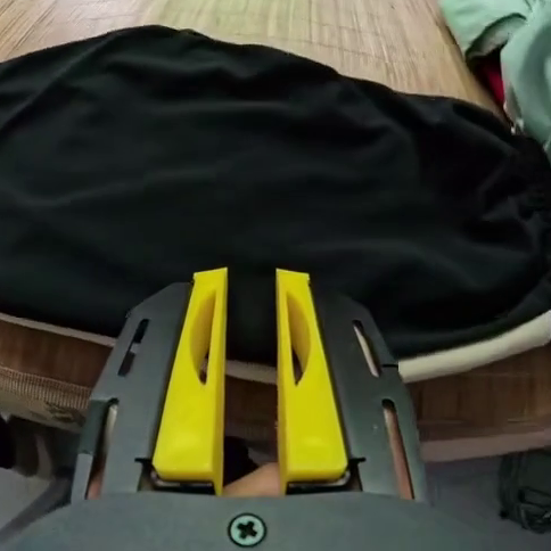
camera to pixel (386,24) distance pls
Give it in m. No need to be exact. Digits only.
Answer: 0.41
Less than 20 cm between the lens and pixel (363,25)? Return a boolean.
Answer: false
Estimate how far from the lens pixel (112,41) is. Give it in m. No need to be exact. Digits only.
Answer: 0.28
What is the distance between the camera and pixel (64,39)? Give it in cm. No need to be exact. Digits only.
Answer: 34
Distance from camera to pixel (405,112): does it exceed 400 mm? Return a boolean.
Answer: false
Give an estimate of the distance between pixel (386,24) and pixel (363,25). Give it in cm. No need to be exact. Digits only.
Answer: 5
